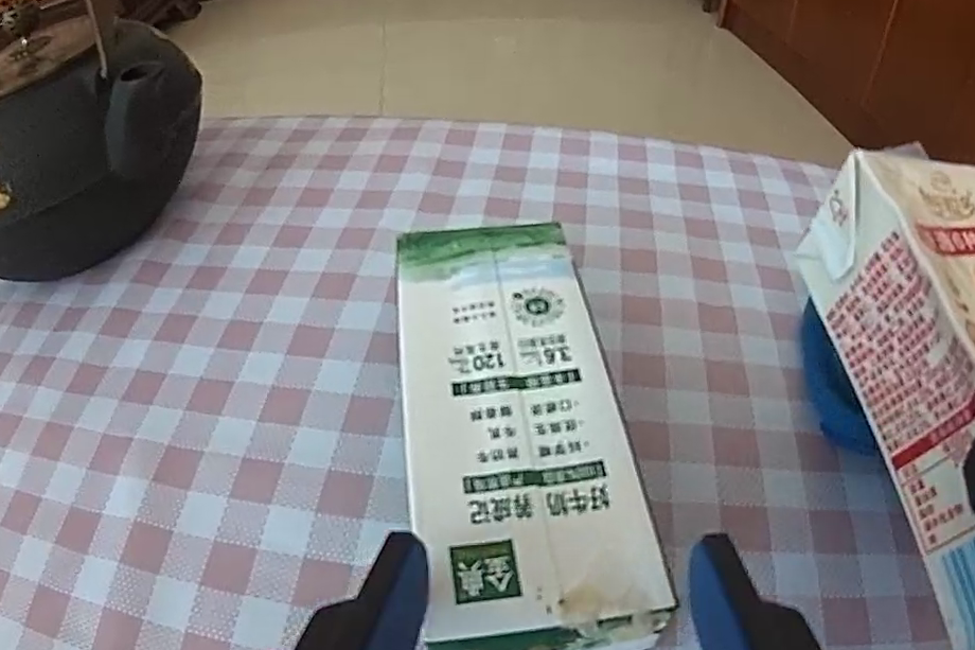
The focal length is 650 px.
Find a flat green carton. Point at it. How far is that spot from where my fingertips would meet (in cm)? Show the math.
Where the fingertips would meet: pixel (549, 552), depth ≈ 13.1 cm
Flat green carton: pixel (518, 426), depth ≈ 15.2 cm
Forward = object depth - fingertip depth = 15.2 - 13.1 = 2.1 cm
Right of the fingertips ≈ -0.7 cm
Down from the fingertips ≈ -2.5 cm
Distance = √(forward² + right² + down²) = √(2.1² + (-0.7)² + (-2.5)²) = 3.3 cm
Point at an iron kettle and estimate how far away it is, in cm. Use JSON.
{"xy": [63, 161], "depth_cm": 17.8}
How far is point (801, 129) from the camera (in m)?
1.358
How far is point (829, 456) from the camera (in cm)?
19.6
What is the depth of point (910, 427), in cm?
11.6
